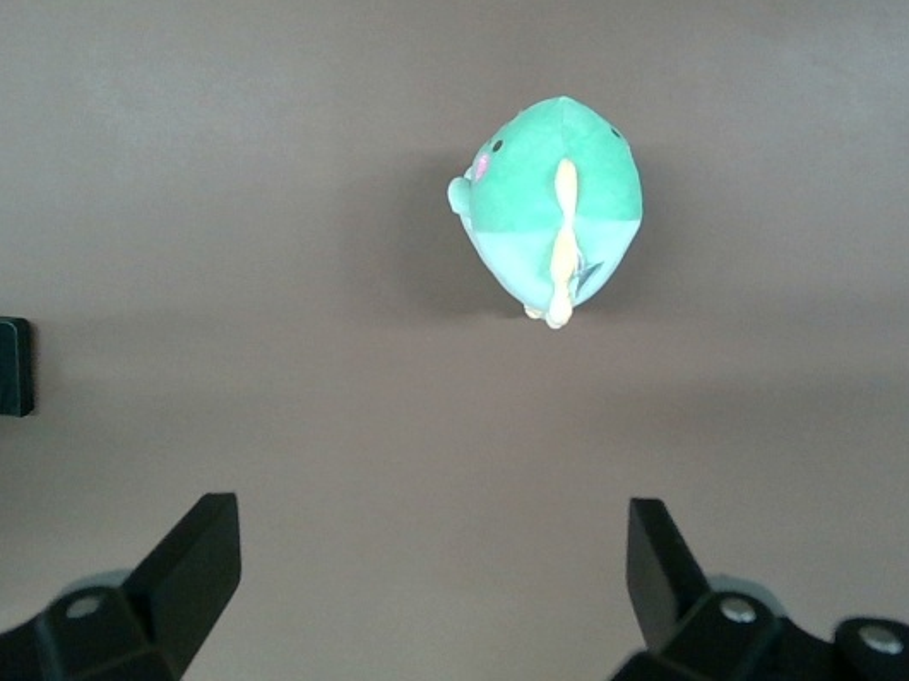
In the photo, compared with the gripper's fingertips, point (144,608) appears lower.
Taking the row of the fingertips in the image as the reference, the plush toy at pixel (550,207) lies above it.
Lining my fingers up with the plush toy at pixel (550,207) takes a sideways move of 0.049 metres to the right.
